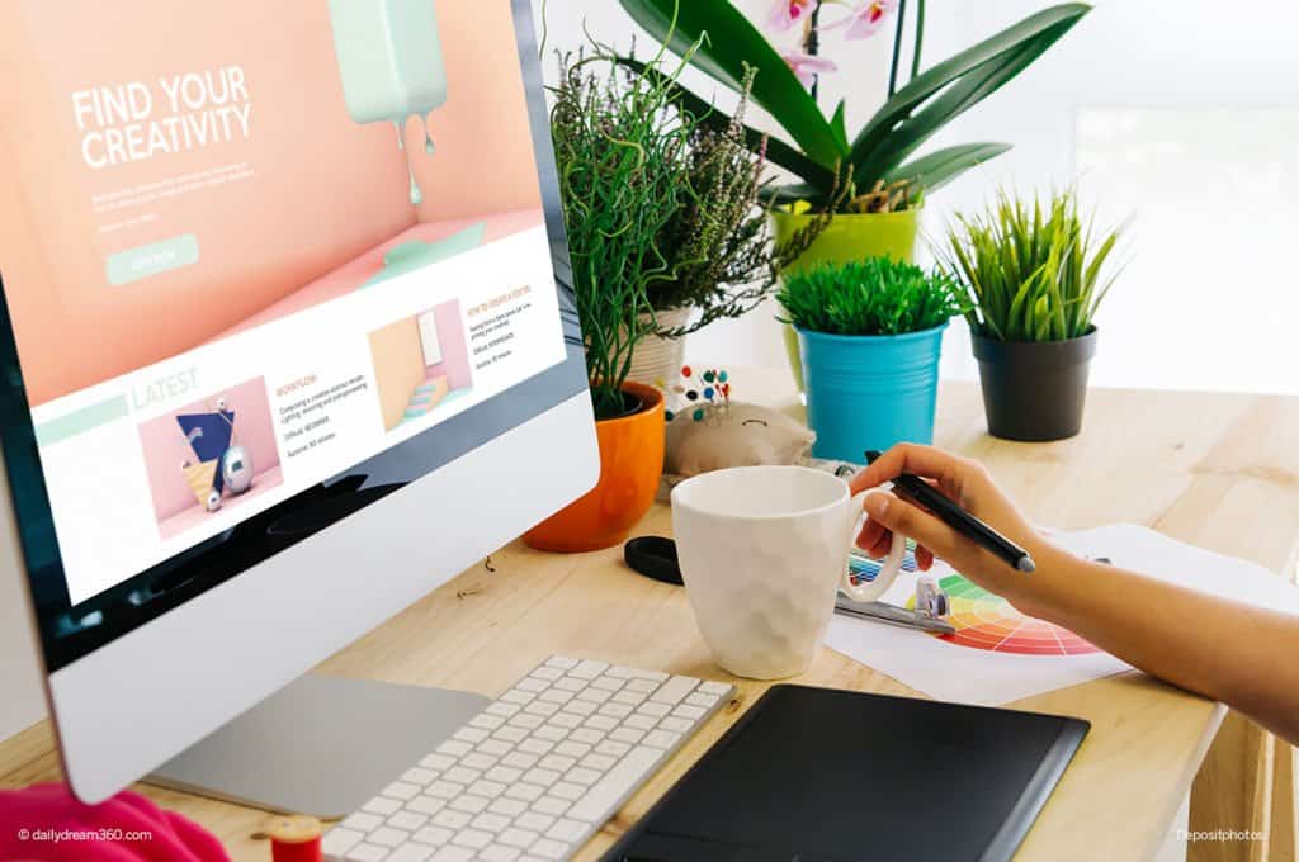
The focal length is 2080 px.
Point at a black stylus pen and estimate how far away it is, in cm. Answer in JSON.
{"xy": [960, 520], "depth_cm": 107.2}
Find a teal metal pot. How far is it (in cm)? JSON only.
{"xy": [870, 389], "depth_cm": 136.2}
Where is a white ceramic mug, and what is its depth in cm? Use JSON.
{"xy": [768, 562], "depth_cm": 103.2}
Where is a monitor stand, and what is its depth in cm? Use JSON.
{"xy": [319, 744], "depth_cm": 100.7}
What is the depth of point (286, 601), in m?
0.92
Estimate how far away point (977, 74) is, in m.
1.51
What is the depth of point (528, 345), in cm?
107.4
